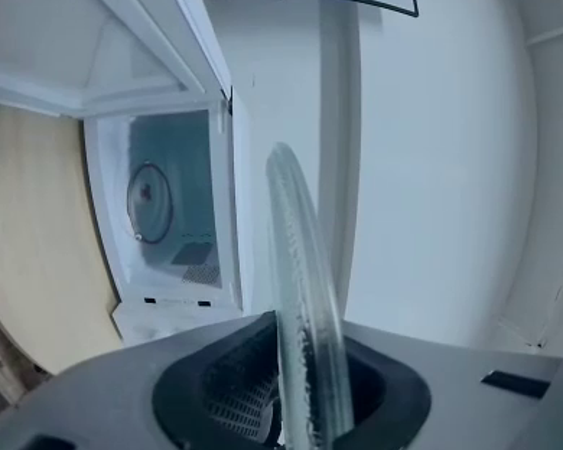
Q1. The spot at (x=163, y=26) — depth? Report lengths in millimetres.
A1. It's roughly 90 millimetres from the lens.

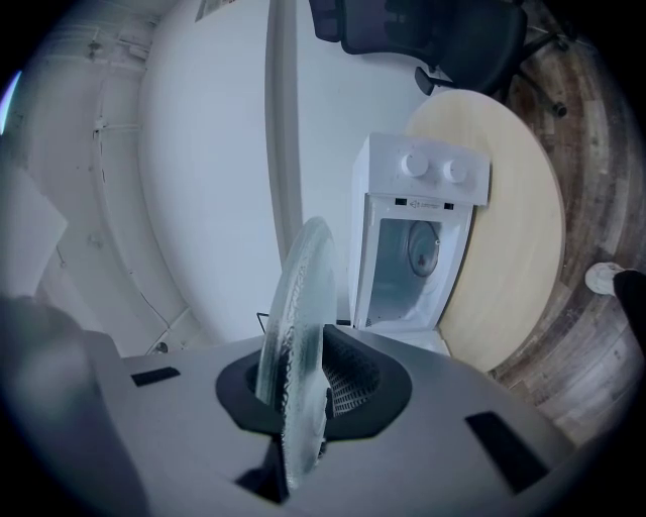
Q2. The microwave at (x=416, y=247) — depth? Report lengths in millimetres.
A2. It's roughly 454 millimetres from the lens.

